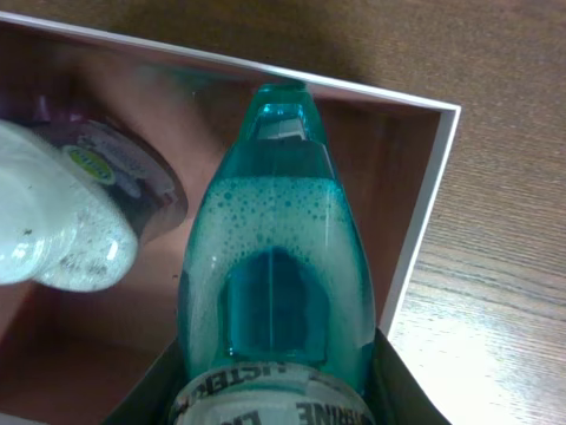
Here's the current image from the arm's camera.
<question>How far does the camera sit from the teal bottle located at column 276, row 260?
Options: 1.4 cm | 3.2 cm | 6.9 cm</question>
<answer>6.9 cm</answer>
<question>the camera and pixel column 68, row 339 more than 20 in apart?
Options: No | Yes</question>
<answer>No</answer>
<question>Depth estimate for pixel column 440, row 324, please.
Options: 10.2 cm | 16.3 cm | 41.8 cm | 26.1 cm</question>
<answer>26.1 cm</answer>
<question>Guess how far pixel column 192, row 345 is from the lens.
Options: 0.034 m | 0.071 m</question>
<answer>0.071 m</answer>
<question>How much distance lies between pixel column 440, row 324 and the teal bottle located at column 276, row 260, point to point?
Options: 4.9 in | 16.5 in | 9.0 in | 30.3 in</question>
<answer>9.0 in</answer>
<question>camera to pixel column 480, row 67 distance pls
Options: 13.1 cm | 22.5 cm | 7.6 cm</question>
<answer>22.5 cm</answer>
